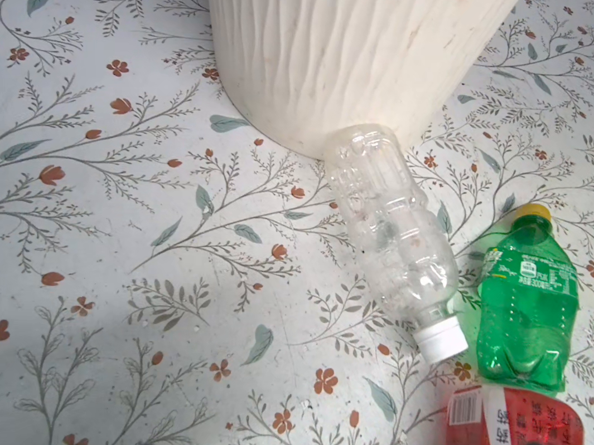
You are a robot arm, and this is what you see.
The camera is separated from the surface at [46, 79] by 32 cm.
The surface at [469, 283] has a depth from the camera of 30 cm.
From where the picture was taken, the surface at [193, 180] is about 30 cm away.
